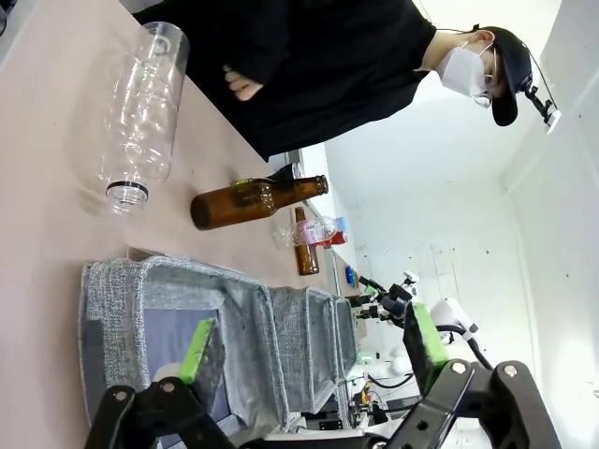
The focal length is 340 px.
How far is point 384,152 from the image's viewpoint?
3.078 meters

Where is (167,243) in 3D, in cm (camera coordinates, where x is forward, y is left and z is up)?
(39.5, 16.2, -1.7)

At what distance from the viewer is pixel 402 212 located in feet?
12.990

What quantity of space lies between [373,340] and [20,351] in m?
3.514

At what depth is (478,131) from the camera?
2.713 m

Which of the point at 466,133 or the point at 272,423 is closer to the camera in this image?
the point at 272,423

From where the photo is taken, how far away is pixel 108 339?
0.227 metres

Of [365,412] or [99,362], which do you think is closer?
[99,362]

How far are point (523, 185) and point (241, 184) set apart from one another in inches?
139.40

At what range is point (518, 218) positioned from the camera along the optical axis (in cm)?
327.2

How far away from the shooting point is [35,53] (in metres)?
0.212

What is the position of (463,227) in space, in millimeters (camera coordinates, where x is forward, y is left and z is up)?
(3668, -1925, 22)

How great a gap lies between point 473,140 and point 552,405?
2.918 metres

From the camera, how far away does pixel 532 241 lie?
9.853ft

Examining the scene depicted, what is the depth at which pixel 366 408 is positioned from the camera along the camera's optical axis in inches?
84.32

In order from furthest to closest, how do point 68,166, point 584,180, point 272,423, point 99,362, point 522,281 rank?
1. point 522,281
2. point 584,180
3. point 272,423
4. point 68,166
5. point 99,362

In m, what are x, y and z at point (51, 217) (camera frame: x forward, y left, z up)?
(0.234, 0.210, 0.010)

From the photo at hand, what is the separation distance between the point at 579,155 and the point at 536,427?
9.273 ft

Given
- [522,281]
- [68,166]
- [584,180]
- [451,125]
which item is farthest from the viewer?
[522,281]

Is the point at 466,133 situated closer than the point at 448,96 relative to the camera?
No

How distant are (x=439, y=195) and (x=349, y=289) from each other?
7.001 ft

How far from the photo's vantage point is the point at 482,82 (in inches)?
25.37

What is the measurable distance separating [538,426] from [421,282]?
394.0 centimetres
